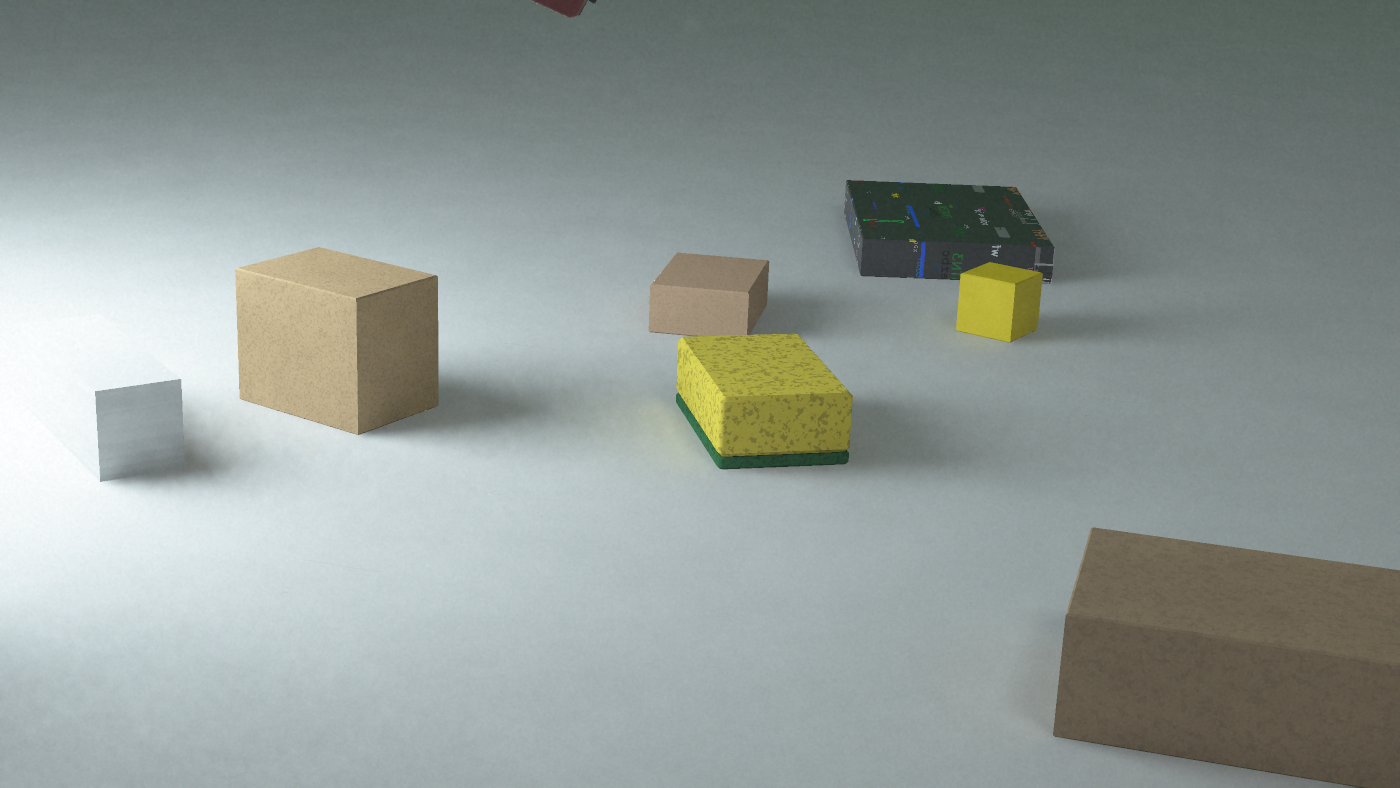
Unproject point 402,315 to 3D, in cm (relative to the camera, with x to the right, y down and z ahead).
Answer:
(-14.3, -3.8, 98.0)

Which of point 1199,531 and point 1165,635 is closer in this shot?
point 1165,635

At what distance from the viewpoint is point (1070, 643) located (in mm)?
698

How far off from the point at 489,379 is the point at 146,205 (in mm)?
438

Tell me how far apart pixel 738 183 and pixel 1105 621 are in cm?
87.1

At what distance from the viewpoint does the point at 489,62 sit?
6.526 ft

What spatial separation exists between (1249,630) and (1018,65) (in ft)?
4.852

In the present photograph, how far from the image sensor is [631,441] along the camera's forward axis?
0.980 meters

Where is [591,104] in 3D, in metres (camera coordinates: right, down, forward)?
(-0.096, -0.256, 1.801)

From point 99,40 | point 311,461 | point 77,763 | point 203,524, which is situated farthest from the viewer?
point 99,40

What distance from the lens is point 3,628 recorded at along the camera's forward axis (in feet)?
2.492

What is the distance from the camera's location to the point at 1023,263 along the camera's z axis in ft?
4.204

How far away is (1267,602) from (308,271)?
0.497m

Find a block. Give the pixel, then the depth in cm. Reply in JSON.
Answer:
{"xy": [999, 302], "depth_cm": 115.7}

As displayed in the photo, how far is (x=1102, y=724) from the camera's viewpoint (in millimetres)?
704

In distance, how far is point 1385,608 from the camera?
710 mm

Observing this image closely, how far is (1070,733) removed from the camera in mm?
708

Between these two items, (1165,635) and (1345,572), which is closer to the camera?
(1165,635)
